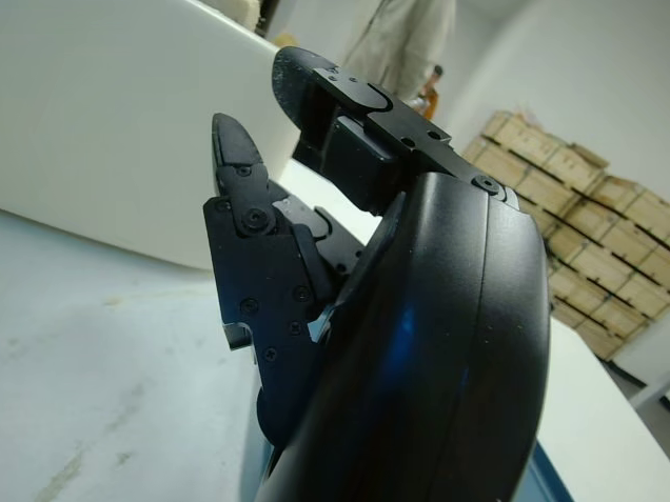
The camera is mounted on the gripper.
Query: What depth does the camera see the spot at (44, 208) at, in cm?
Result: It's about 18.6 cm away.
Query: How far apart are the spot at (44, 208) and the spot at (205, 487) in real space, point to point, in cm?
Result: Estimated: 18.5 cm.
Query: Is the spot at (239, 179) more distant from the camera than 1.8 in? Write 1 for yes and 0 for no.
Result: 1
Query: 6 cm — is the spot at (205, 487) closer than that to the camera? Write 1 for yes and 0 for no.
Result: 0
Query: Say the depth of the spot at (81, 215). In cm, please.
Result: About 19.2 cm.
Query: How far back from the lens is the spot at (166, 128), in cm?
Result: Estimated at 17.7 cm.
